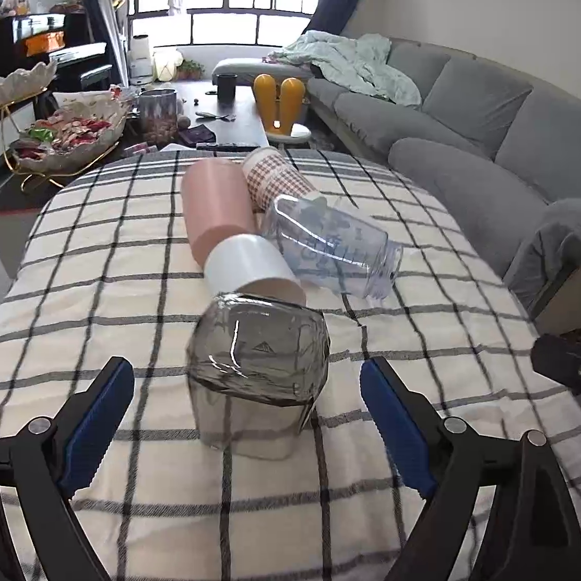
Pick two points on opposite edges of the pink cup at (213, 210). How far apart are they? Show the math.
Actual size: about 6.4 cm
Opposite edges: (184, 216), (251, 203)
Apparent size = sqrt((251 - 184)^2 + (216 - 203)^2) = 68 px
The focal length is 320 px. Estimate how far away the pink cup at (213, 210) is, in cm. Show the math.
Distance = focal length * actual size / apparent size = 320 * 6.4 / 68 = 30.1 cm
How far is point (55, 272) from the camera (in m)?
0.288
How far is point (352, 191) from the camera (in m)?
0.440
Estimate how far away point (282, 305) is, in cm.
15.1
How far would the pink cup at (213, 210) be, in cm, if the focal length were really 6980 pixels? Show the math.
Distance = focal length * actual size / apparent size = 6980 * 6.4 / 68 = 656.9 cm
